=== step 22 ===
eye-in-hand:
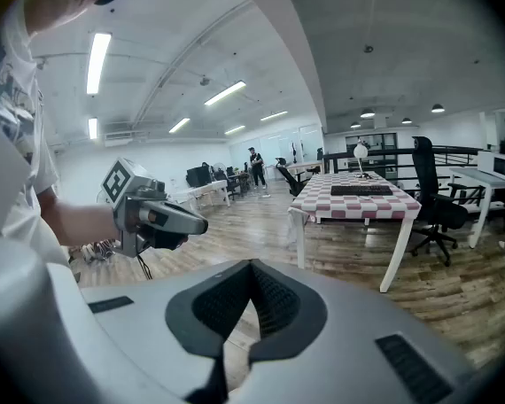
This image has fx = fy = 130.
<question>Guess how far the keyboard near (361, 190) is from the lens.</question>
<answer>0.79 m</answer>
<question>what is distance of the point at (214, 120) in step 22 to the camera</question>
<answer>5.52 m</answer>
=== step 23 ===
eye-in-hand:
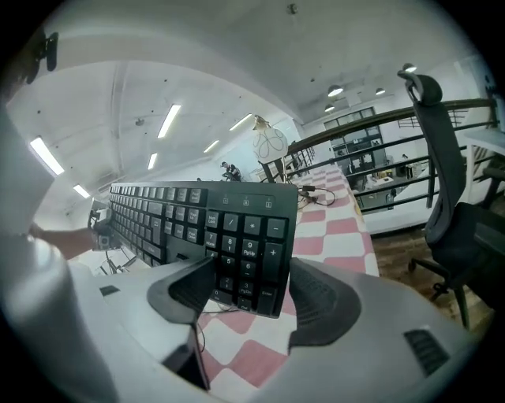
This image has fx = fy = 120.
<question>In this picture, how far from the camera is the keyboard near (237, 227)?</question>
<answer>0.10 m</answer>
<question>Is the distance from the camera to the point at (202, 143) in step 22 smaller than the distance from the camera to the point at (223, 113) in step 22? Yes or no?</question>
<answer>no</answer>
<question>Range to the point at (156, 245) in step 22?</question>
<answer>0.19 m</answer>
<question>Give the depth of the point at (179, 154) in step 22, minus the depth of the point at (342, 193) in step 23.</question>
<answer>4.66 m</answer>
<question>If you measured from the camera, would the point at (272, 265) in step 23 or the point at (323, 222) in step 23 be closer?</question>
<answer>the point at (272, 265) in step 23</answer>
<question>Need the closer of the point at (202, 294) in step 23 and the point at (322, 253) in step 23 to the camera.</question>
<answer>the point at (202, 294) in step 23</answer>
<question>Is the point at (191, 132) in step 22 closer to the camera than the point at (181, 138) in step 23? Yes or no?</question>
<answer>no</answer>
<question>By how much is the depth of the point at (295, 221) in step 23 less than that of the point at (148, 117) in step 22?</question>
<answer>3.49 m</answer>
